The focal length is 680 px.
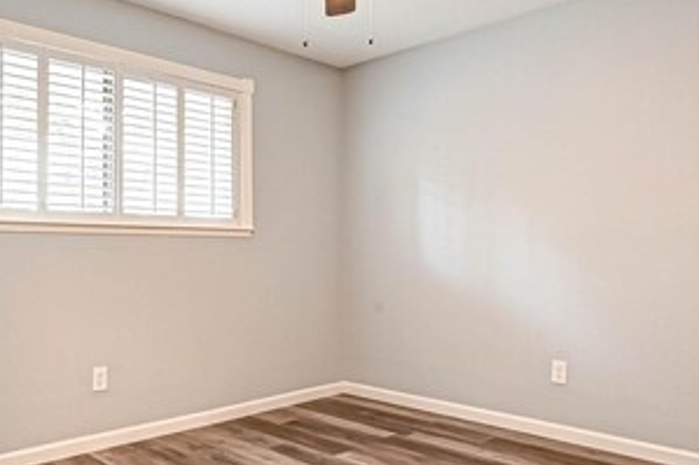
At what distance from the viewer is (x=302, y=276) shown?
16.0 feet

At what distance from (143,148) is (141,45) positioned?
23.7 inches

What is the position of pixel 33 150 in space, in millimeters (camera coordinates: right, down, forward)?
(-1600, -417, 3280)

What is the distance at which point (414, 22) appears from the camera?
4.23m

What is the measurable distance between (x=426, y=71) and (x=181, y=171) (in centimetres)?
182

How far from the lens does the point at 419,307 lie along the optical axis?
4683 mm

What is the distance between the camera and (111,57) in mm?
3621

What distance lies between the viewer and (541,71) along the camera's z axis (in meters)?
4.10

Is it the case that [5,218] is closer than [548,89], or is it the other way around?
[5,218]

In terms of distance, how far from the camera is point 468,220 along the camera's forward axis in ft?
14.5

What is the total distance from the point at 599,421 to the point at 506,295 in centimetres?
83

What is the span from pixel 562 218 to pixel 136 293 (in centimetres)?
245

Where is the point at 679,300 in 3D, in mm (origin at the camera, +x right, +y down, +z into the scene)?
(1616, 322, 3609)

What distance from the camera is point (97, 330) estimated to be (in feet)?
11.8

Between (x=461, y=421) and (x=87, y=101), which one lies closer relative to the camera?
(x=87, y=101)

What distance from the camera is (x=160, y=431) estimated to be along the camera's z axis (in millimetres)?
3879

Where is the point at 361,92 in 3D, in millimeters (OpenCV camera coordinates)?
(70, -1062, 5083)

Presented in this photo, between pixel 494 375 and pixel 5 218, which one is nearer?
pixel 5 218

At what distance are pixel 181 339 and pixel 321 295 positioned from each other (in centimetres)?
129

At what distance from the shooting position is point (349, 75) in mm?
5167

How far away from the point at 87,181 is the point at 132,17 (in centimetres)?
101
